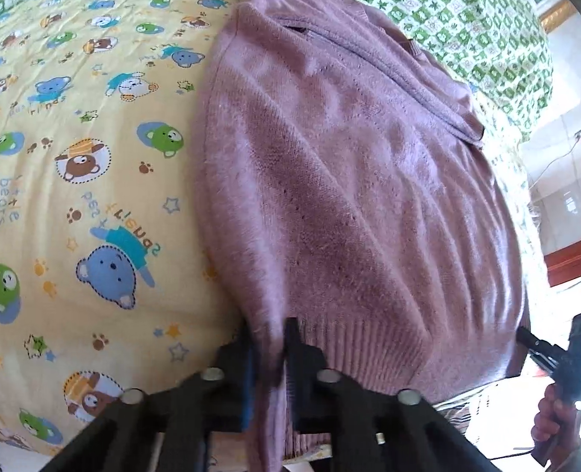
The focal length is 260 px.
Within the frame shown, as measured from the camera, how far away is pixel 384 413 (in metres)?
0.063

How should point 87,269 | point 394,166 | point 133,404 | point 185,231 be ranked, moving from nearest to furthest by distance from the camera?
point 133,404 < point 87,269 < point 185,231 < point 394,166

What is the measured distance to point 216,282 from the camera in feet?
0.371

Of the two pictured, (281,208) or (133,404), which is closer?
(133,404)

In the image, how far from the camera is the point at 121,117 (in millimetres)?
120

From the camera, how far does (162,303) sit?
0.099m

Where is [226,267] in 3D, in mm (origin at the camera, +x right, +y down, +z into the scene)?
(-27, 13, 107)

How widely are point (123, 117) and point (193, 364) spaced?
13.9cm

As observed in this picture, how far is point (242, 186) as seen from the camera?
119 mm

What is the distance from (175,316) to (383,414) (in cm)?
8.8

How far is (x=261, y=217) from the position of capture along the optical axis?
0.398ft

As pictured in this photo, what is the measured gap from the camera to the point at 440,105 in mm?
309

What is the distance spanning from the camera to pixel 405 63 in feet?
1.077

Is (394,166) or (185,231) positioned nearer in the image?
(185,231)

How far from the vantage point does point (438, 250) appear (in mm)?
201

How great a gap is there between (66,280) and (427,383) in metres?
0.224

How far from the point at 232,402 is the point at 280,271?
67mm

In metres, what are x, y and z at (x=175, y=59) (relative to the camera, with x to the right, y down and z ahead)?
(-0.084, -0.140, 0.157)

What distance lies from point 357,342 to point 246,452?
81mm

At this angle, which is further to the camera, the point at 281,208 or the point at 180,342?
the point at 281,208

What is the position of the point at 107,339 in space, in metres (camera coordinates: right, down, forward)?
(-0.074, 0.041, 0.083)

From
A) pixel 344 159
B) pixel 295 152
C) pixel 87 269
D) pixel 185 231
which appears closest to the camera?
pixel 87 269

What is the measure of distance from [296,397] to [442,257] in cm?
18.8
